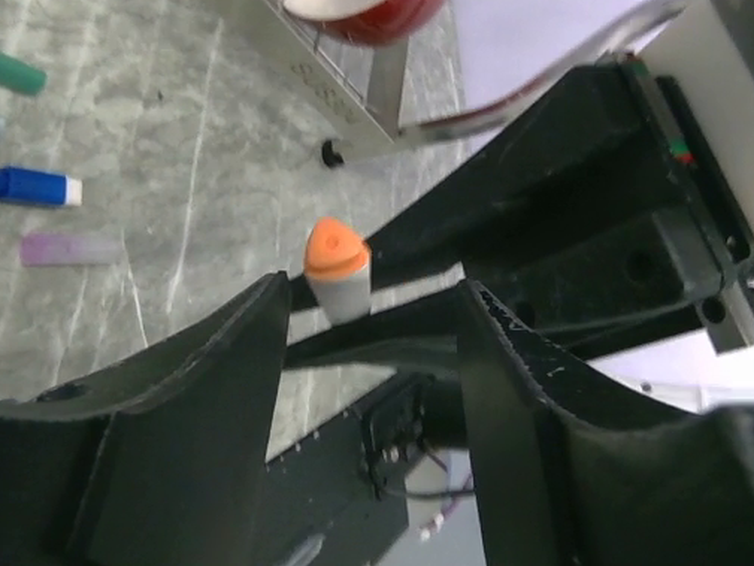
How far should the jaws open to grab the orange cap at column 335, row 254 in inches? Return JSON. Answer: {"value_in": 0.5}
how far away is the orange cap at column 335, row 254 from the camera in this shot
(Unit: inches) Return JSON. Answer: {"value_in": 4.4}
